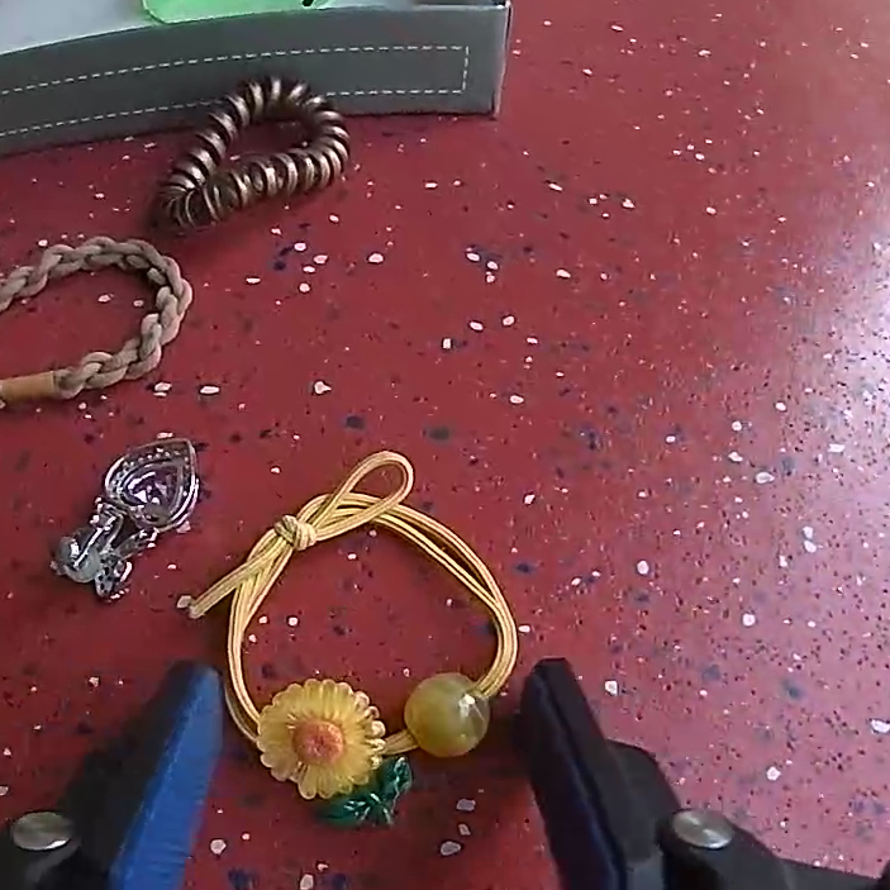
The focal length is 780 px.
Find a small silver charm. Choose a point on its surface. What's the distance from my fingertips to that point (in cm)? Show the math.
Where the fingertips would meet: at (372, 702), depth ≈ 12.9 cm
Small silver charm: at (151, 488), depth ≈ 14.1 cm
Forward = object depth − fingertip depth = 14.1 − 12.9 = 1.2 cm
Right of the fingertips ≈ -4.1 cm
Down from the fingertips ≈ -3.6 cm
Straight-line distance = √(forward² + right² + down²) = √(1.2² + (-4.1)² + (-3.6)²) = 5.6 cm
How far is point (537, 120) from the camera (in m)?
0.207
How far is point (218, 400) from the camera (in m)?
0.157
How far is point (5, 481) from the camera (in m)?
0.148
